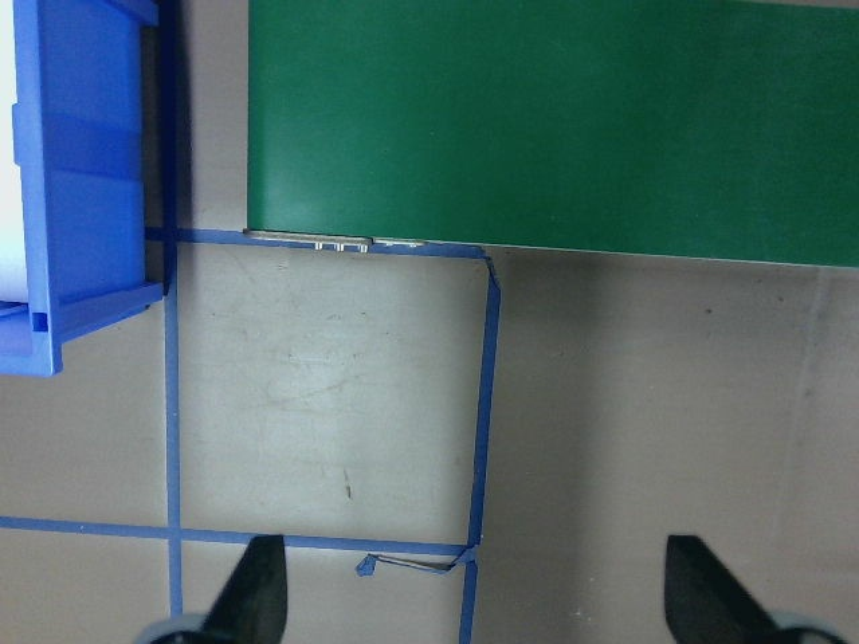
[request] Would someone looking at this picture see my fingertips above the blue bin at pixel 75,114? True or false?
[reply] False.
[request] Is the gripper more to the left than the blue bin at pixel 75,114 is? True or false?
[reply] False.
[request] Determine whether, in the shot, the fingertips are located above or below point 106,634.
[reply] Above.
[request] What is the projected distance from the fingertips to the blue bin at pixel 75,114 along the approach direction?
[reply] About 20.9cm.
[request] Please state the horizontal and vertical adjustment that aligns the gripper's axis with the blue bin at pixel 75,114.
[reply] 21.7cm to the left and 15.4cm up.
